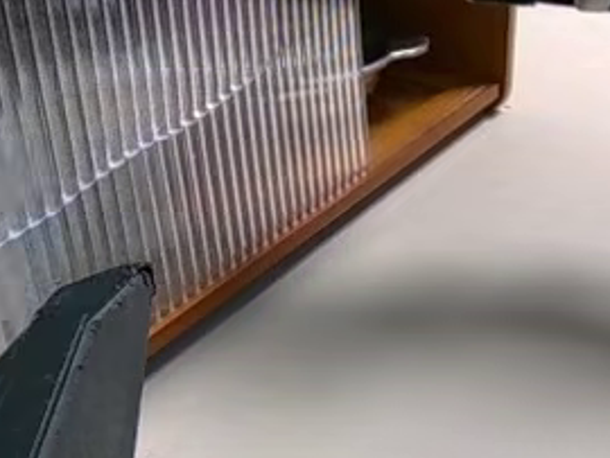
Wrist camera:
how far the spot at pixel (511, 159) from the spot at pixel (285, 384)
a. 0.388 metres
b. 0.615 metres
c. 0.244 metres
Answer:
c.
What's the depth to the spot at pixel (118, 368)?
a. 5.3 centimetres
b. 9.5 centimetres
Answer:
b.
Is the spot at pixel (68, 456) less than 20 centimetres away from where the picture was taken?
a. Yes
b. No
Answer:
a.
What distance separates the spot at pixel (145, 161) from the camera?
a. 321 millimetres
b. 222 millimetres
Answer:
a.
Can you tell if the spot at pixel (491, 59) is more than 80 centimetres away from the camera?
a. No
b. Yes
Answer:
a.
